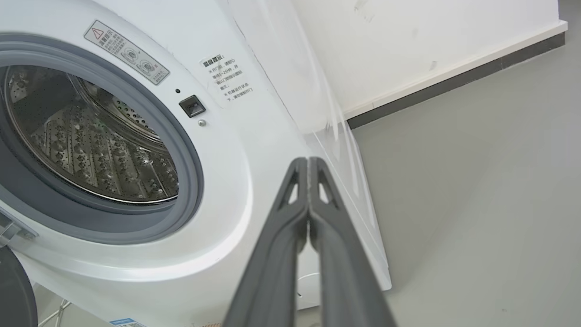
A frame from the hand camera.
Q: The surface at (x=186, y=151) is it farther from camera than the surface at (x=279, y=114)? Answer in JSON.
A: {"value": true}
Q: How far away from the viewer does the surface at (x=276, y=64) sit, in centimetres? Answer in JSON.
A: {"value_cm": 34.3}
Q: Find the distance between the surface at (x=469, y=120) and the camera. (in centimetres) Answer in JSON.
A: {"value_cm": 78.0}
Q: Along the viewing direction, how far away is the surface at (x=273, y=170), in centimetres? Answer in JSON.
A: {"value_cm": 36.6}
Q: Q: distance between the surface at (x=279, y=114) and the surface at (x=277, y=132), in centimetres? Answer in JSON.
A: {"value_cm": 2.3}
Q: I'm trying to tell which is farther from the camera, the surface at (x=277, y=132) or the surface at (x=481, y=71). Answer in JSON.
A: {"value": "surface at (x=481, y=71)"}
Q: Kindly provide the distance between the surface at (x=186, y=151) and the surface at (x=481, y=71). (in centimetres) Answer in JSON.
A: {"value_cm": 91.0}
